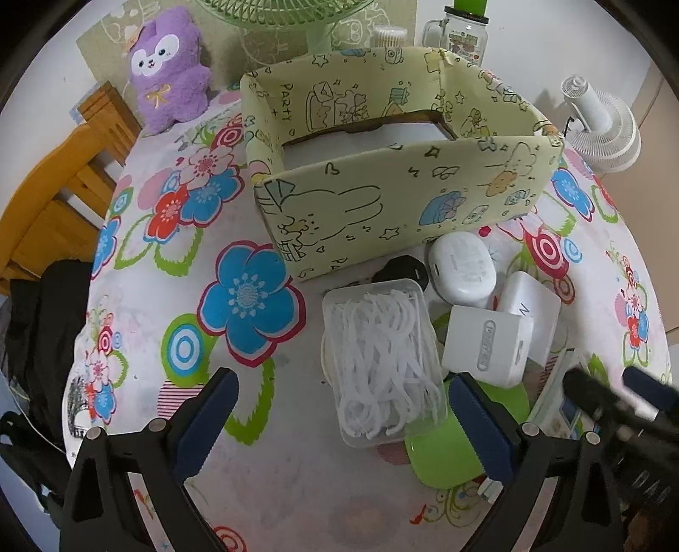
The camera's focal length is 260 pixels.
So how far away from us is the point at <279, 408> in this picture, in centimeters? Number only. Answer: 15.3
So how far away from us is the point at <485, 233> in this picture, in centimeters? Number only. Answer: 18.8
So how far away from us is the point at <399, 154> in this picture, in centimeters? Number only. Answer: 9.3
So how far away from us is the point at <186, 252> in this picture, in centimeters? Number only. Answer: 19.6
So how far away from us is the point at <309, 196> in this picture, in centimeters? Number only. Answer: 10.1
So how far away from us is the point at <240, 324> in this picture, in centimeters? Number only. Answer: 17.3
